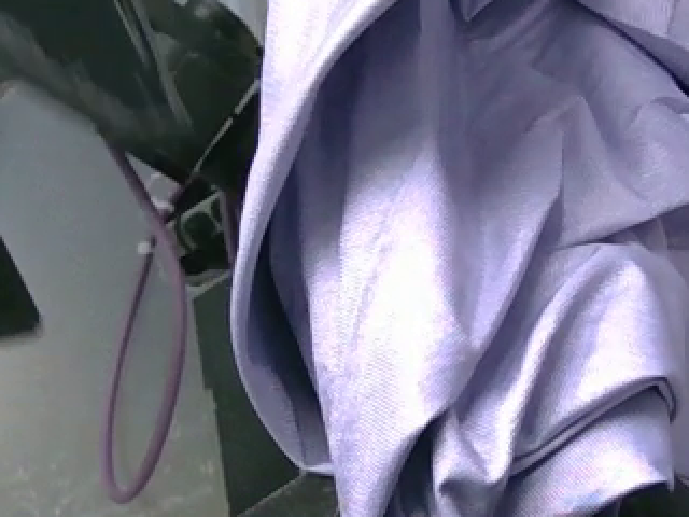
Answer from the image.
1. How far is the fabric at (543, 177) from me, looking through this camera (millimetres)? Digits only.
102
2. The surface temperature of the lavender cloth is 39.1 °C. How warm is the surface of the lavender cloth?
39.1 °C
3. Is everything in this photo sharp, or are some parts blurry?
The dark area at the upper left looks blurry, while the weave on the right is fairly clear.
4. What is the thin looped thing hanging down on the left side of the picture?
A purplish cable or cord
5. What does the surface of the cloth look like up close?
It has a fine woven texture with many soft folds and creases.
